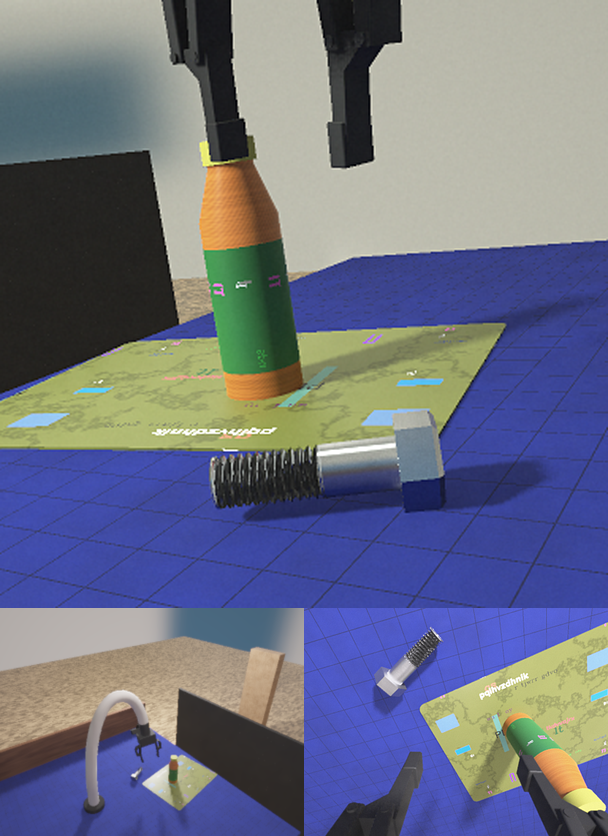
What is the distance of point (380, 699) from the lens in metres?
0.23

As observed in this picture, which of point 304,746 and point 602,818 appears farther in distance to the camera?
point 304,746

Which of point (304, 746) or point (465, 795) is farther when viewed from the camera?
point (465, 795)

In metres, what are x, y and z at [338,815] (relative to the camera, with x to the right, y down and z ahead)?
(-0.217, 0.173, 0.326)

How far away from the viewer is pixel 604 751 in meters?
0.32

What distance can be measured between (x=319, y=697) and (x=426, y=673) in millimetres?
136

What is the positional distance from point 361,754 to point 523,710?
25.0 centimetres

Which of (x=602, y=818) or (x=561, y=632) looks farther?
(x=561, y=632)

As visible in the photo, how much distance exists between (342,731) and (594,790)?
484mm

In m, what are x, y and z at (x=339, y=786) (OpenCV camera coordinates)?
(-0.193, 0.106, 0.292)

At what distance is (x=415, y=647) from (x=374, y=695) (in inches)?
3.34

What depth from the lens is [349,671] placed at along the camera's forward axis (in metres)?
0.21

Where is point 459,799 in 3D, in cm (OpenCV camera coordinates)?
(0.6, 15.0, 33.9)

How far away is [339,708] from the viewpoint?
228 millimetres

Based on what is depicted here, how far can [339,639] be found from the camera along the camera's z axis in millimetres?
191

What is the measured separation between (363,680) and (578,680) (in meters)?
0.28

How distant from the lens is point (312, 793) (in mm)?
293

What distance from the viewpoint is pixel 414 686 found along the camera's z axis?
224mm

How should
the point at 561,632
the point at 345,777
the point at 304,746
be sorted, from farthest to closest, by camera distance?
1. the point at 345,777
2. the point at 304,746
3. the point at 561,632

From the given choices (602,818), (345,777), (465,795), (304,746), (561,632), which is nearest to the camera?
(602,818)

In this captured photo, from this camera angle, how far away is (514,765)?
12.16 inches

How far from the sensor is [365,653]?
0.658ft

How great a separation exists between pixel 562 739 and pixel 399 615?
0.30m
